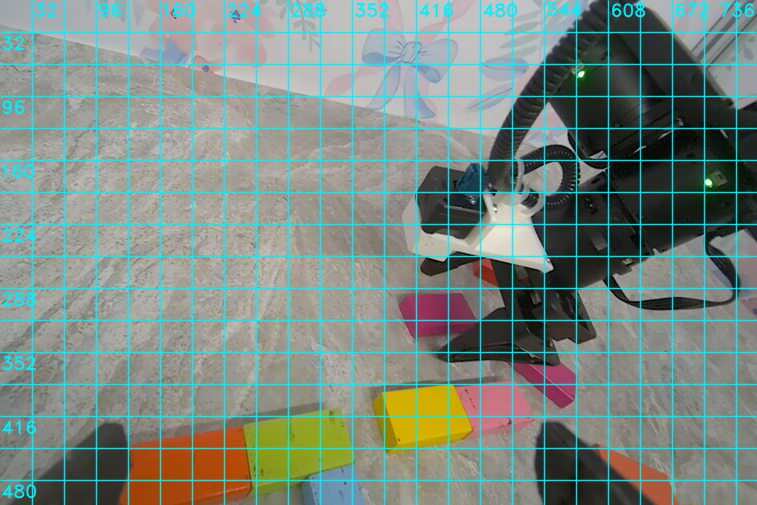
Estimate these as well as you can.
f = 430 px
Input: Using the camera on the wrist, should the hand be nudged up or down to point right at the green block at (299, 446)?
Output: down
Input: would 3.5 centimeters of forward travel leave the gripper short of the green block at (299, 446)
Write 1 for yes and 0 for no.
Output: 1
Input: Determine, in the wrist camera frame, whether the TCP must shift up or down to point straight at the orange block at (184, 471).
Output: down
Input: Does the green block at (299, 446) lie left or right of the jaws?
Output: left
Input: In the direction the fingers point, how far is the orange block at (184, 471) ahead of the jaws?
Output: 6.3 centimeters
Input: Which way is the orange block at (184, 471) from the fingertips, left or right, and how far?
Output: 7.0 centimeters left
